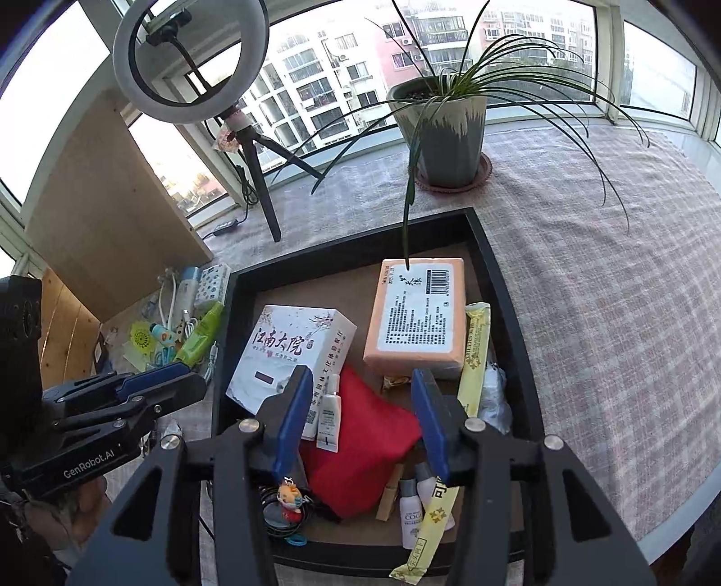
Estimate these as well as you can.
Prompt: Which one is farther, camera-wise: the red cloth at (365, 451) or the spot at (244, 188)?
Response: The spot at (244, 188)

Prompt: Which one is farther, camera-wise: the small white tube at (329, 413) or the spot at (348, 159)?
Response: The spot at (348, 159)

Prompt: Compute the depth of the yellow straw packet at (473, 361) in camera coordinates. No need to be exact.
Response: 21 centimetres

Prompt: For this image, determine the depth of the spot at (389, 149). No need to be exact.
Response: 47 centimetres

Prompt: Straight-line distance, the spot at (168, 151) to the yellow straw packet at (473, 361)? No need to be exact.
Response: 76 centimetres

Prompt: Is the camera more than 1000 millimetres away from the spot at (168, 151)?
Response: No

